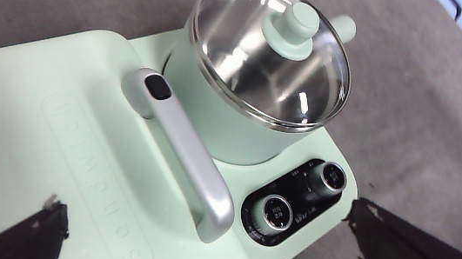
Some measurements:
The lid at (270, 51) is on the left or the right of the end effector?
That's right.

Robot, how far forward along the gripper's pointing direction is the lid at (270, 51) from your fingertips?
Something like 8.6 inches.

